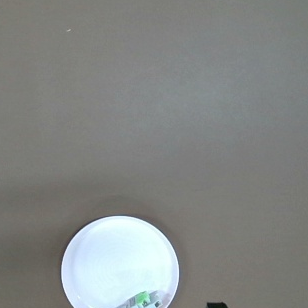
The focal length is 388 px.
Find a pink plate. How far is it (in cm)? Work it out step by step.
Pixel: (105, 265)
Edge pixels: (61, 273), (179, 273)
Size in the image = 179 - 61 = 118 px
Real size ≈ 18.6 cm
Distance from the camera = focal length · real size / size in the image = 388 · 18.6 / 118 = 61.2 cm
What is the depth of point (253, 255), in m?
0.617
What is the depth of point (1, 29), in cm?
59.2
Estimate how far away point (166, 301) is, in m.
0.612
